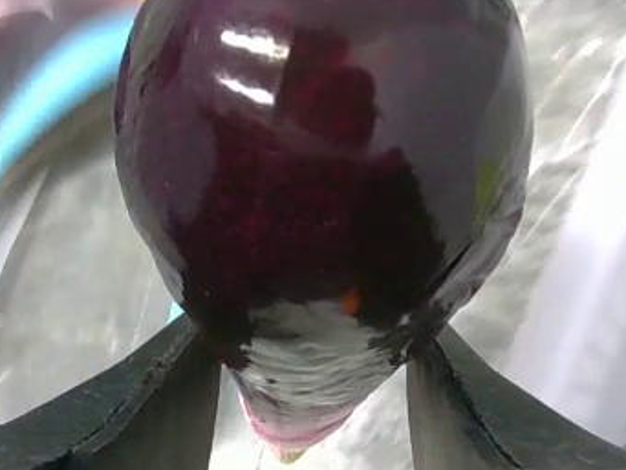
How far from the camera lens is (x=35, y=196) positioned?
30.8cm

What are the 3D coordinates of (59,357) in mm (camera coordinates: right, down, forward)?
(-102, 50, 294)

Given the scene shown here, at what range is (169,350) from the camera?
4.60 inches

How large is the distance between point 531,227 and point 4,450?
0.217m

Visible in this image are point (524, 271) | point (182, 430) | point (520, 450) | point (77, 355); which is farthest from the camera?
point (77, 355)

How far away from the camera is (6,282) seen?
0.999ft

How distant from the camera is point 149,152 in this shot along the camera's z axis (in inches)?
3.35

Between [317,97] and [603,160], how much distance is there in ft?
0.337

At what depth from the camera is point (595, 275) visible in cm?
15.5

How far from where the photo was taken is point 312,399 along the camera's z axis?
12.9 centimetres

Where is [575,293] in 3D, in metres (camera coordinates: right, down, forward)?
(0.057, 0.013, 0.154)

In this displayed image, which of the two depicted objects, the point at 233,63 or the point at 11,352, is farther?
the point at 11,352

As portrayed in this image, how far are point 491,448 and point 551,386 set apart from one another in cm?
8.3

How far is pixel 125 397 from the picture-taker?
0.314 feet

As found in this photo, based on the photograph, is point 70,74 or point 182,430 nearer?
point 182,430

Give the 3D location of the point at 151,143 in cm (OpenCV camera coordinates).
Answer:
(-1.9, -1.1, 8.5)

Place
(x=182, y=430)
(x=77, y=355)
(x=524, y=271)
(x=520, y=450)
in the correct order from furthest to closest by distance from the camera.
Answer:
(x=77, y=355) > (x=524, y=271) > (x=182, y=430) > (x=520, y=450)

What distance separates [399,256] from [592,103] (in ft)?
0.684

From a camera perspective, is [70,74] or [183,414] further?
[70,74]

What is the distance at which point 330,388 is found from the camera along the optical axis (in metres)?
0.121

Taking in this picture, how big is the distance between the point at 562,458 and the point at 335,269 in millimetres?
32

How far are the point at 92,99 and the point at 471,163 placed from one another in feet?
0.821

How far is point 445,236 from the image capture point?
0.085 meters
